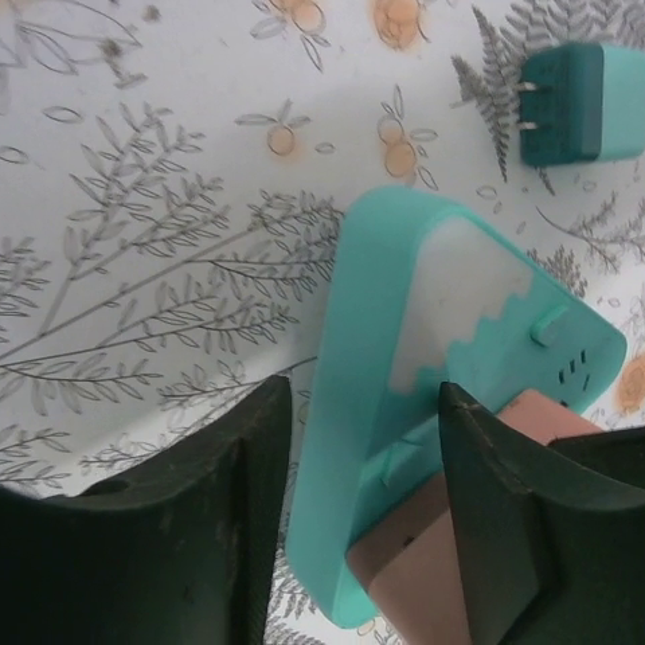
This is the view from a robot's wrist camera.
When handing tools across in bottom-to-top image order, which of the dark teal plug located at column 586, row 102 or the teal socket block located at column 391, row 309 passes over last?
The dark teal plug.

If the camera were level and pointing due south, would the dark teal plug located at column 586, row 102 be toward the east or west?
West.

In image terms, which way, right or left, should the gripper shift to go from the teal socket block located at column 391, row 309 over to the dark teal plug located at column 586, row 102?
Right.

